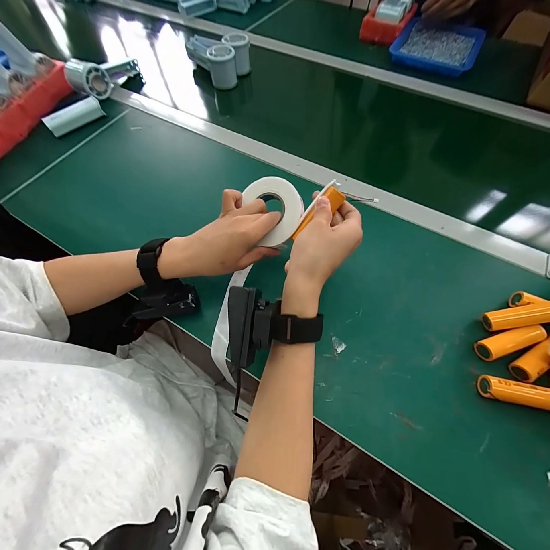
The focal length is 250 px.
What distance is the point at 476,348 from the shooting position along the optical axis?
289mm

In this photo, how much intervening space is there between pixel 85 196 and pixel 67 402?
42.2cm

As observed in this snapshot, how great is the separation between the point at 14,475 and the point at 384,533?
2.645ft

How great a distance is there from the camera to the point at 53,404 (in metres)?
0.183

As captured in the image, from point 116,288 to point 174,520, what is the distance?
231 millimetres

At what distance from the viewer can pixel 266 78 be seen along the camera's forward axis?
2.502ft

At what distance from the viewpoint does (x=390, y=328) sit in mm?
309

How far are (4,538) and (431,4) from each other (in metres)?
0.990

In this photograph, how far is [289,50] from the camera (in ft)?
2.083

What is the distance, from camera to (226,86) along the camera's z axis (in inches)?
21.47

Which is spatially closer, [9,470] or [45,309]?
[9,470]

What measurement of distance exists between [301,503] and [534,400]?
250 mm

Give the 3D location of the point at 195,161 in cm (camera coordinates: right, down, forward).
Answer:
(-15.5, -21.9, 49.2)

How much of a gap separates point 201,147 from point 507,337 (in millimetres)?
542

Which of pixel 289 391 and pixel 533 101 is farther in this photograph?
pixel 533 101

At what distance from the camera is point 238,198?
0.303 metres

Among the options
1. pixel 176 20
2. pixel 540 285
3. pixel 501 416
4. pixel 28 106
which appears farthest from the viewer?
pixel 176 20

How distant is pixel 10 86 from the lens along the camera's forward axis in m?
0.458

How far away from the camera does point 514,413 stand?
26.6cm

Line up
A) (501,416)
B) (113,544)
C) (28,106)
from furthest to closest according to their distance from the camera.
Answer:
(28,106)
(501,416)
(113,544)

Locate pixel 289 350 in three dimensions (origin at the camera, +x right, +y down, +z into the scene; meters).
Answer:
(0.012, 0.067, 0.227)

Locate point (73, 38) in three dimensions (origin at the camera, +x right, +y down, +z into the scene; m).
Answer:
(-1.036, -1.210, 1.297)
